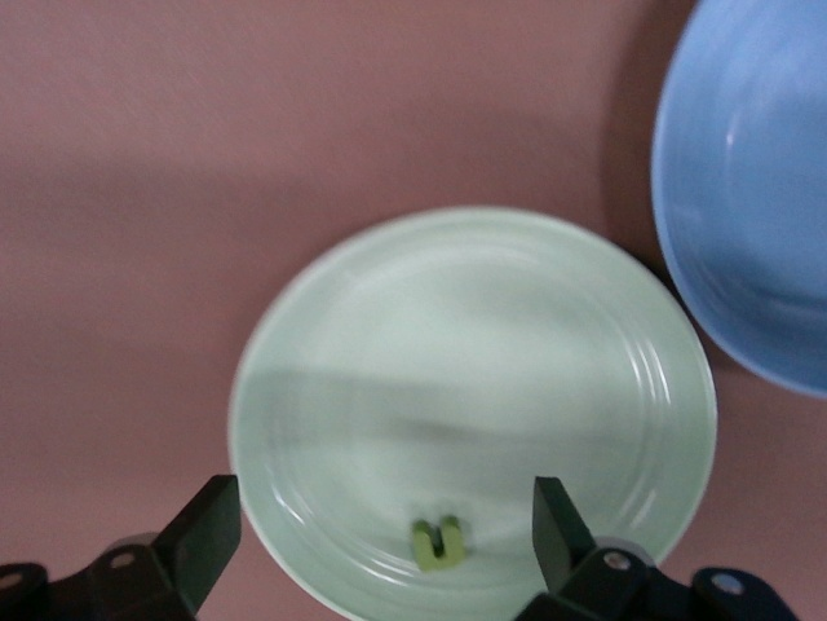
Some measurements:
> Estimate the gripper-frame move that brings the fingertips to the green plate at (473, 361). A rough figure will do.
right: 3 cm, up: 4 cm, forward: 6 cm
